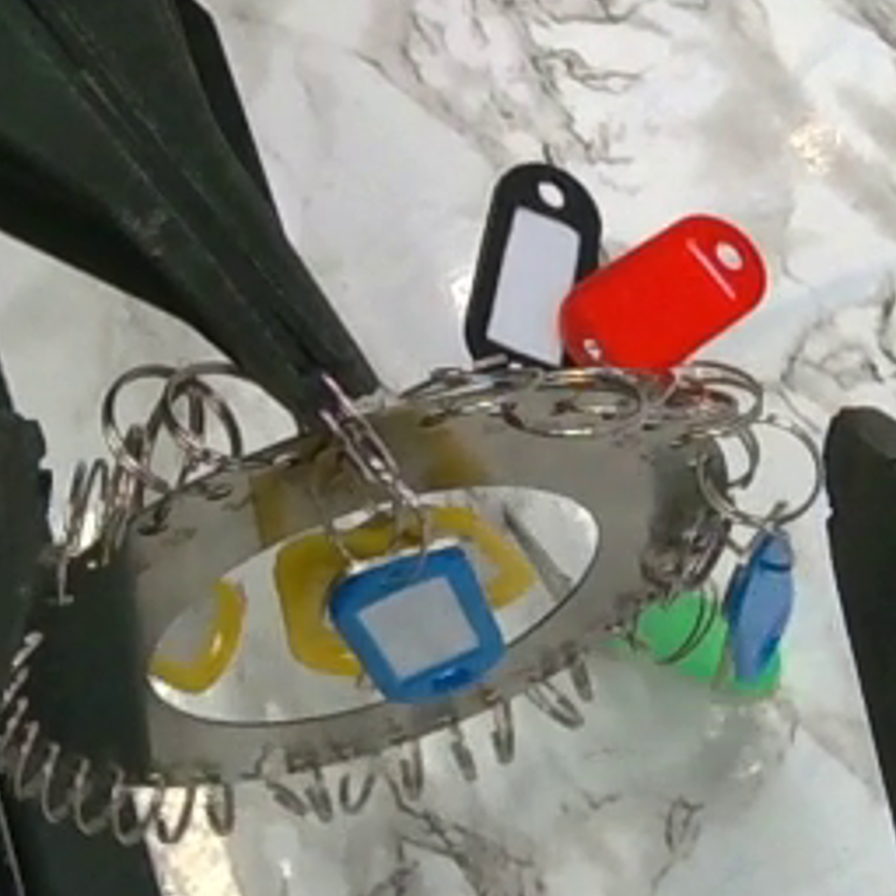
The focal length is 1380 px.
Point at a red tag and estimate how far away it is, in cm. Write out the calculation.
Location: (649, 309)
Edge pixels: (632, 254), (695, 355)
Apparent size = √((695 − 632)² + (355 − 254)²) = 119 px
Actual size ≈ 2.1 cm
Depth = focal length × actual size ÷ apparent size = 1380 × 2.1 ÷ 119 = 24.4 cm
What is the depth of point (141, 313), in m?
0.421
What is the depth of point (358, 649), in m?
0.203
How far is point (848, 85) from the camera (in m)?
0.431
